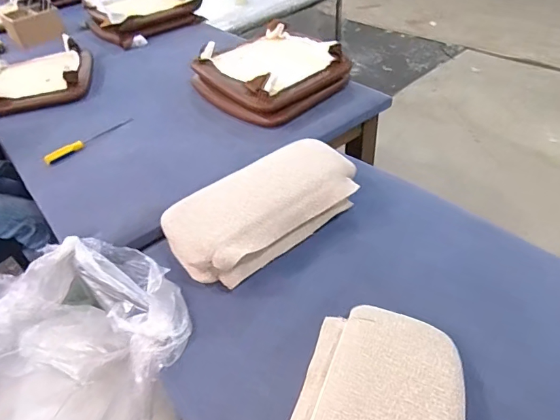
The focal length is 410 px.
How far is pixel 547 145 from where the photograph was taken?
7.864 ft

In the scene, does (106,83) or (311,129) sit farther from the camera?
(106,83)

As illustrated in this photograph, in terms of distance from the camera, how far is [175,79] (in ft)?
6.853

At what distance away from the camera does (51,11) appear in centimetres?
185.6

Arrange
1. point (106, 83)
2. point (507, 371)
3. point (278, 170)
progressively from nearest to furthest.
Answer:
point (507, 371) < point (278, 170) < point (106, 83)

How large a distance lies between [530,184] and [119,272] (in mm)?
2317

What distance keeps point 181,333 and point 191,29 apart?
5.489 ft

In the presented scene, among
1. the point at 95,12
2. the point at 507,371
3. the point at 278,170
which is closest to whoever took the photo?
the point at 507,371

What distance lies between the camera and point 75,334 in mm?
1090

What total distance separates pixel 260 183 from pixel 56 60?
4.258ft

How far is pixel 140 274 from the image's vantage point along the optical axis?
924 mm

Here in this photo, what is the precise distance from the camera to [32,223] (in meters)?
1.329

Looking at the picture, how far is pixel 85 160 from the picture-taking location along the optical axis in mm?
1272

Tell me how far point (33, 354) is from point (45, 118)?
797 mm

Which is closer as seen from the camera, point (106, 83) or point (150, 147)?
point (150, 147)

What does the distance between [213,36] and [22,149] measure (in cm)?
112.7

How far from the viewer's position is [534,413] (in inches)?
26.12

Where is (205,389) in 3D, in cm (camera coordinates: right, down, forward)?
(-13.4, 32.3, 73.2)

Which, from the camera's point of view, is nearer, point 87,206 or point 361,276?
point 361,276

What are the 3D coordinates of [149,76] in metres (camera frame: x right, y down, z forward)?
(-0.646, -0.659, 2.013)

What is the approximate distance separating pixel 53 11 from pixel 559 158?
9.001 feet

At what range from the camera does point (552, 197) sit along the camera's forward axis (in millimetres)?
2262

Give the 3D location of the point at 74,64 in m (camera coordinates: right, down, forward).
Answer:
(-0.842, -0.597, 1.670)
